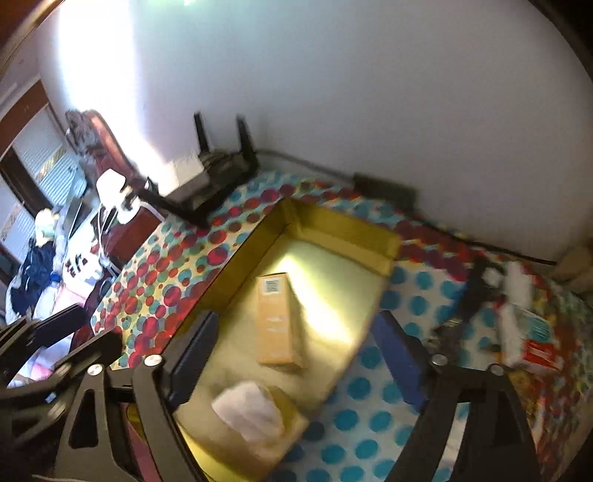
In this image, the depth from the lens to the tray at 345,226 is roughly 25.9 centimetres.
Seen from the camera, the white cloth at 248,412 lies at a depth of 15.3 centimetres.
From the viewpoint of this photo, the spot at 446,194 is 25.0 centimetres away.
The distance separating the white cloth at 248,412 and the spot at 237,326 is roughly 10.9 centimetres.
